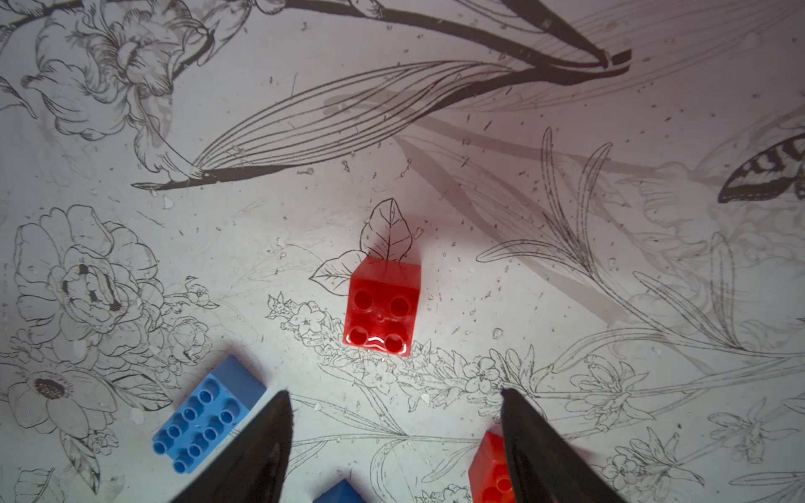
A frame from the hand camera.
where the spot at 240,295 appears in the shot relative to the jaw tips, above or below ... above
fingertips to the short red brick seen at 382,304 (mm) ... 42
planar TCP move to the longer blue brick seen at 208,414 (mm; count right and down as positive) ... (-111, +70)
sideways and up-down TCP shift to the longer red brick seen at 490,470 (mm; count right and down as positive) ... (+52, +87)
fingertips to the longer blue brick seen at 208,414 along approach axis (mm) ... 45
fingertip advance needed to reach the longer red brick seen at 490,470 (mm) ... 27
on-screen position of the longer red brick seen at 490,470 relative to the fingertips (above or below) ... below
